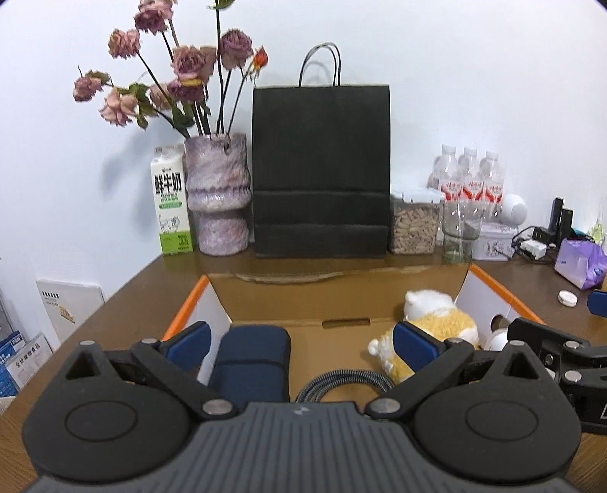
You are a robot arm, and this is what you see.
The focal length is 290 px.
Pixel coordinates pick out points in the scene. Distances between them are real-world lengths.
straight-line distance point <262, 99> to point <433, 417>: 0.540 meters
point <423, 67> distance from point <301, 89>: 0.304 meters
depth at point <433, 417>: 0.051 meters
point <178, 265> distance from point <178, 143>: 0.298 meters
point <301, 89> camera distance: 0.471 meters
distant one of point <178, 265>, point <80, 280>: point <80, 280>
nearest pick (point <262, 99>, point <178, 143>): point <262, 99>
